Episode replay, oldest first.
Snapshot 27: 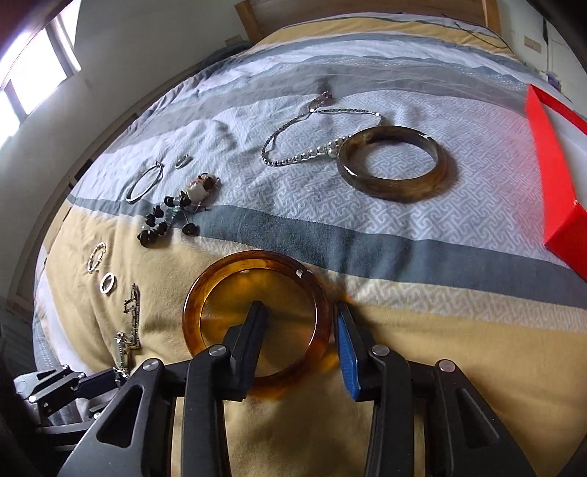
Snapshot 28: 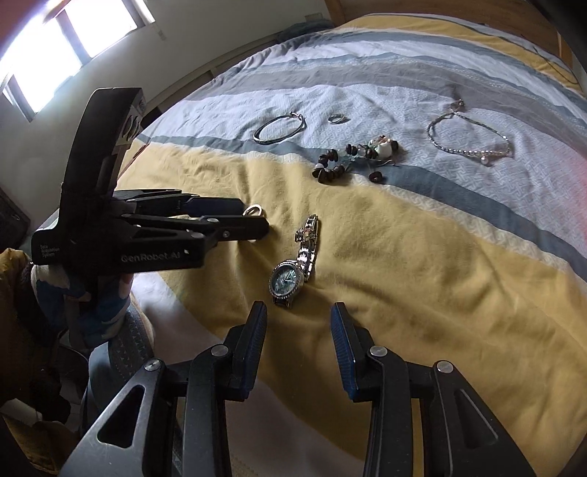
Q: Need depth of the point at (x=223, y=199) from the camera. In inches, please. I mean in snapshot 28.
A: 7.5 in
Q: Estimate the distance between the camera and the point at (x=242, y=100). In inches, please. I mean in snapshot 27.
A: 11.0 in
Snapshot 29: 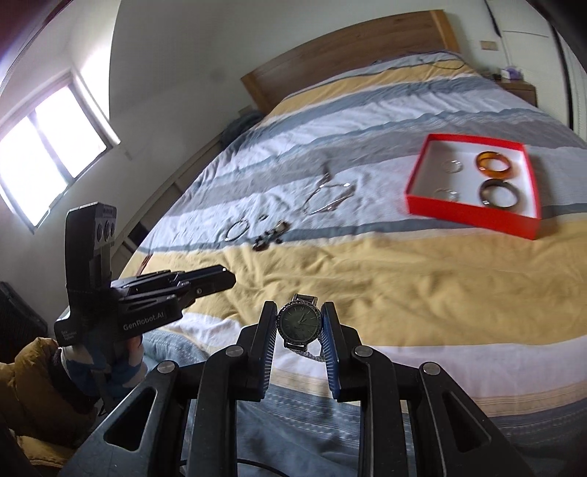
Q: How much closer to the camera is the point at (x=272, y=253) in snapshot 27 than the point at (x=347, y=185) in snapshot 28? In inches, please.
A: 2.2 in
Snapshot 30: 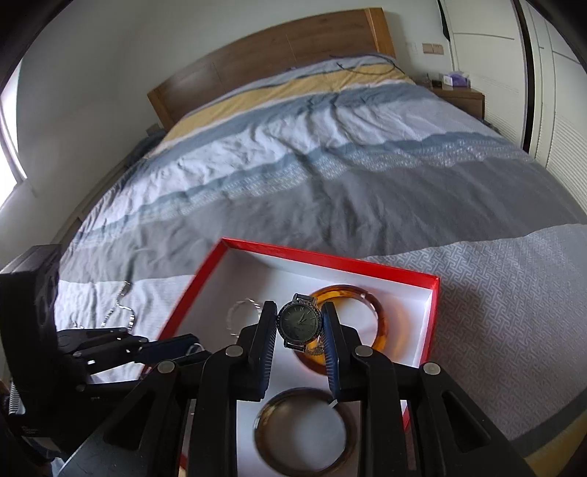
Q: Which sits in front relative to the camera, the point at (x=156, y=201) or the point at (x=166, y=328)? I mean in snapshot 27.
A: The point at (x=166, y=328)
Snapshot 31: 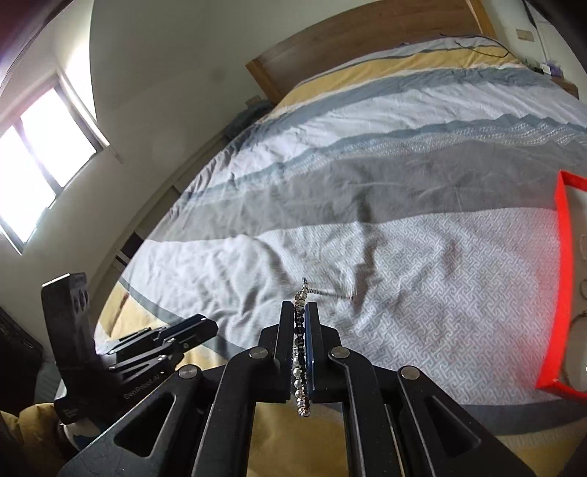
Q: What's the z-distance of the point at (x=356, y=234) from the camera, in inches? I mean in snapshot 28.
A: 5.5 in
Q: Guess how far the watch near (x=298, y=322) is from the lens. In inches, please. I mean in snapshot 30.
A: 4.1 in
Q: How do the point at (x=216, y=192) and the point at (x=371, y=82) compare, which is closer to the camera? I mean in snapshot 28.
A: The point at (x=216, y=192)
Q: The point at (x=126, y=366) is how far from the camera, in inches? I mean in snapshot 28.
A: 4.8 in
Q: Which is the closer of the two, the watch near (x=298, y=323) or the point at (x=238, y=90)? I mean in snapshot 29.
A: The watch near (x=298, y=323)
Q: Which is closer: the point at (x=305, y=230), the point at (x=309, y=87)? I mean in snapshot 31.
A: The point at (x=305, y=230)
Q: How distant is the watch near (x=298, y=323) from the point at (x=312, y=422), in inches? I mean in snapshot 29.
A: 6.4 in
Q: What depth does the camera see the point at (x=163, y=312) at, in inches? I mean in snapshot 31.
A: 14.5 in
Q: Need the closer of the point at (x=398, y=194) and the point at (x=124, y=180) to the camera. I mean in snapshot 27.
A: The point at (x=398, y=194)
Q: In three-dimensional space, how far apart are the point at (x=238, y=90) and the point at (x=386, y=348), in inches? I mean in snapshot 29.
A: 92.6 in
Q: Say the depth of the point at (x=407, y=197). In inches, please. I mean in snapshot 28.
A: 5.8 in
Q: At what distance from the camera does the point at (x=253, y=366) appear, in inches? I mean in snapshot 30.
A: 2.8 in
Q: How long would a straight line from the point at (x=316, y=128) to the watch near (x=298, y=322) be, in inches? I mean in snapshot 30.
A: 19.3 in
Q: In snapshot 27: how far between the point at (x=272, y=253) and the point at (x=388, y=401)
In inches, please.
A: 3.4 in
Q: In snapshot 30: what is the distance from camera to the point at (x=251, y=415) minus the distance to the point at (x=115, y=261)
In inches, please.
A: -9.2 in
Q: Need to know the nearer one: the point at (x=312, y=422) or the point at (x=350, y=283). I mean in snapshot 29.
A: The point at (x=312, y=422)
